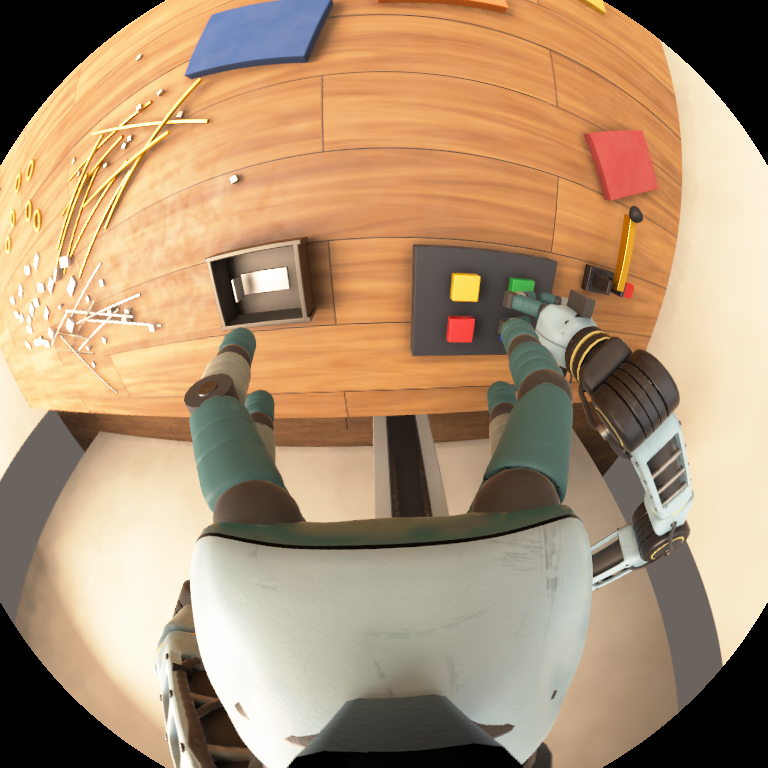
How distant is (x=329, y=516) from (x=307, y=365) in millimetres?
1128

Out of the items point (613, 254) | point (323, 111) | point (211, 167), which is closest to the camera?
point (323, 111)

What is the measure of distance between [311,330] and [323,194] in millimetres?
224

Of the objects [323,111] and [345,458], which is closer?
[323,111]

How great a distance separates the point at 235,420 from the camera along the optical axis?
6.0 centimetres

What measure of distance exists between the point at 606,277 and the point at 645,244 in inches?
6.71

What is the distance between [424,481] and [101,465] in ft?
9.139

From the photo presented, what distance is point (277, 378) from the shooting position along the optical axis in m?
0.490

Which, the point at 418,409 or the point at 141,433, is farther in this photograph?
the point at 141,433

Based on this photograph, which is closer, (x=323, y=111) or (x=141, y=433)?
(x=323, y=111)

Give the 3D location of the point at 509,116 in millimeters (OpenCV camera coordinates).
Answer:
(189, -403, 221)

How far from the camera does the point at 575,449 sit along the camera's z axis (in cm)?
157.1

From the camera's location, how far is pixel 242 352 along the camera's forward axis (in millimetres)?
96

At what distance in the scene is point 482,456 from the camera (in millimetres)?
1610

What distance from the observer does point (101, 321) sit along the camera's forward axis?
1.168 ft

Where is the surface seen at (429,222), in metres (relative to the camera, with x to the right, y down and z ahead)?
(0.067, -0.237, 0.337)

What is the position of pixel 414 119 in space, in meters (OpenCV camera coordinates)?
(0.043, -0.370, 0.239)

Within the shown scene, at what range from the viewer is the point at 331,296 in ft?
1.319

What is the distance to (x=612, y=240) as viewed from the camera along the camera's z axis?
1.063 feet

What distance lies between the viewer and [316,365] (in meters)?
0.477

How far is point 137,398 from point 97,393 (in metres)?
0.235

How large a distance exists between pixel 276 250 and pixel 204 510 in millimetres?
1631

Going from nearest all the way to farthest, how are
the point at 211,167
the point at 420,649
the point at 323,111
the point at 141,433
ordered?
the point at 420,649, the point at 323,111, the point at 211,167, the point at 141,433
